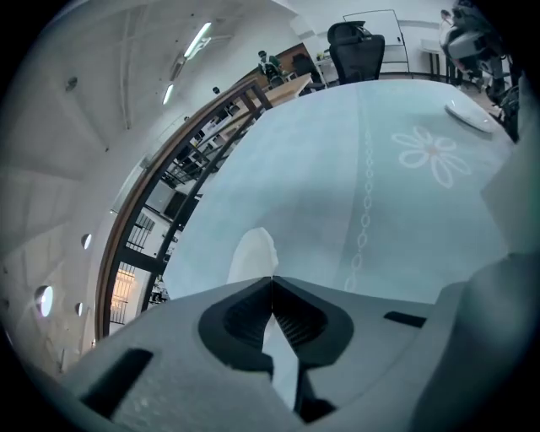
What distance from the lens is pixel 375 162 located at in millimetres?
168

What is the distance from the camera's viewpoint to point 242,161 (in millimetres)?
414

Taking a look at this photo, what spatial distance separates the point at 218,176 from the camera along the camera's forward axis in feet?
1.514

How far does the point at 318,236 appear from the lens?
0.549ft

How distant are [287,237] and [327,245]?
6.1 centimetres

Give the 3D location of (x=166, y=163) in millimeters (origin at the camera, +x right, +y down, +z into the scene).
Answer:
(-420, -213, 416)

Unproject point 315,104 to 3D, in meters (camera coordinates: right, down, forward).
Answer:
(0.181, -0.436, 0.389)

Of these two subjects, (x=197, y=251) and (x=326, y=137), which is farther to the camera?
(x=197, y=251)

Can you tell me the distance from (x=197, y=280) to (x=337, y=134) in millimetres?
460

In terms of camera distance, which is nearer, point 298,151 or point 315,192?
point 315,192

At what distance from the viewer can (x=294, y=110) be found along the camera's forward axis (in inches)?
17.61

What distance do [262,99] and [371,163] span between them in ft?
3.382

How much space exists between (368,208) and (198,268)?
0.349 m

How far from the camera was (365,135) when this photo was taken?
20.2 cm

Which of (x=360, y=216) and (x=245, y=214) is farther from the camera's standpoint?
(x=245, y=214)

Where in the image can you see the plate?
(251, 253)

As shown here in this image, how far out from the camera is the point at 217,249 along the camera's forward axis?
0.860 feet

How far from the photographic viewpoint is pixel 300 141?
301 millimetres
